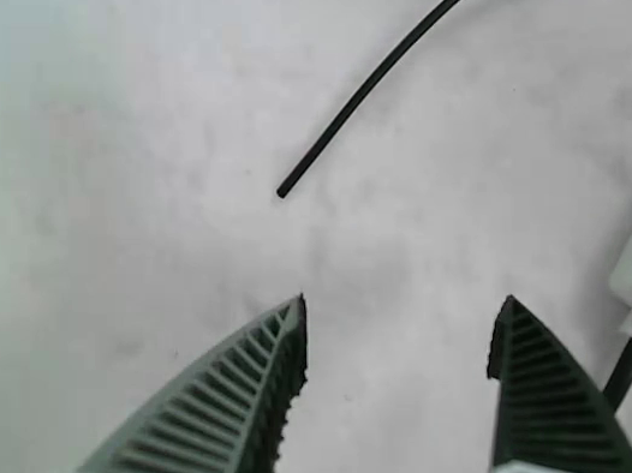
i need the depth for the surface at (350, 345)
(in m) In camera coordinates, the surface at (350, 345) has a depth of 0.153 metres.
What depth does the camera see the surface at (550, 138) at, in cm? The depth of the surface at (550, 138) is 14.4 centimetres.
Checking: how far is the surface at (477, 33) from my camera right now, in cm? The depth of the surface at (477, 33) is 14.6 centimetres.
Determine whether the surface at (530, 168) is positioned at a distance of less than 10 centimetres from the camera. no
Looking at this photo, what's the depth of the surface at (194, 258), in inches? From where the picture was taken, the surface at (194, 258) is about 6.3 inches away.
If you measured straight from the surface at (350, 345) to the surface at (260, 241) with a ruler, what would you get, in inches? The surface at (350, 345) and the surface at (260, 241) sit about 1.5 inches from each other.
